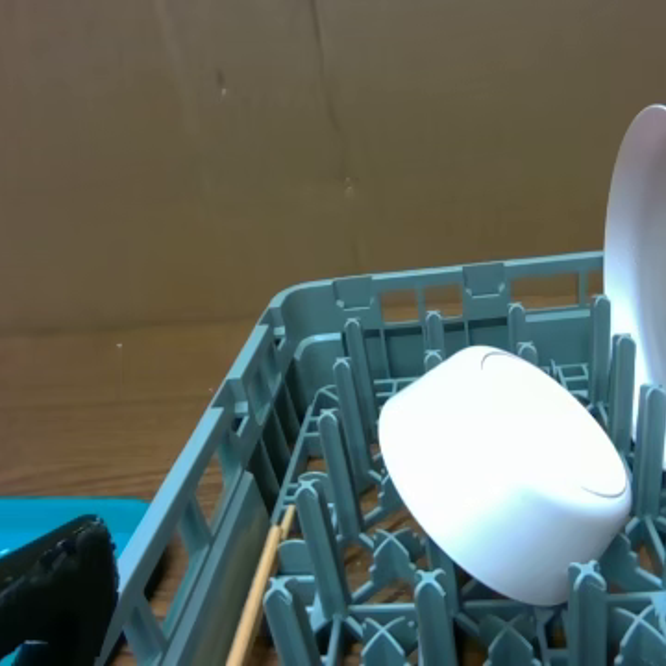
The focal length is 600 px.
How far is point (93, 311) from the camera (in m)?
0.695
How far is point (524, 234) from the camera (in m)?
0.592
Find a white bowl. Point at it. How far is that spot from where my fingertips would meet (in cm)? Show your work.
Where the fingertips would meet: pixel (396, 550), depth ≈ 9.5 cm
White bowl: pixel (500, 454), depth ≈ 22.8 cm
Ahead = object depth − fingertip depth = 22.8 − 9.5 = 13.3 cm
Right of the fingertips ≈ 3.9 cm
Down from the fingertips ≈ 1.2 cm
Straight-line distance = √(ahead² + right² + down²) = √(13.3² + 3.9² + 1.2²) = 13.9 cm
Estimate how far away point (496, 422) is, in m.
0.235
